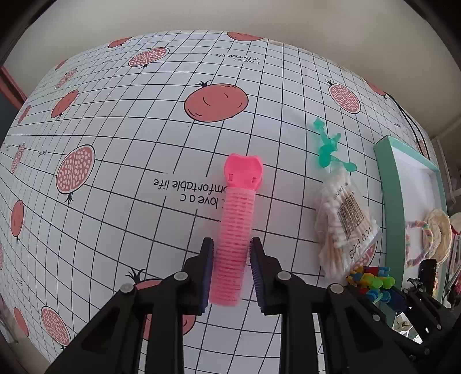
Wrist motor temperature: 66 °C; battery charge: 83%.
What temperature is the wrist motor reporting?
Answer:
The wrist motor is reporting 66 °C.
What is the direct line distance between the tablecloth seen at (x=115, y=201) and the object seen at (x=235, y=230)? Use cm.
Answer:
Roughly 11.3 cm.
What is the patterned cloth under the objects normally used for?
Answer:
It is normally used to cover and protect a table.
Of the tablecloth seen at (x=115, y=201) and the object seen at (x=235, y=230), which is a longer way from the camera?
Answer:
The tablecloth.
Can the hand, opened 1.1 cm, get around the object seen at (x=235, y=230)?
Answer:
No.
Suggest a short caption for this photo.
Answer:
Gripper reaching for a long pink object
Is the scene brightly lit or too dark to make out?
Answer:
Brightly lit
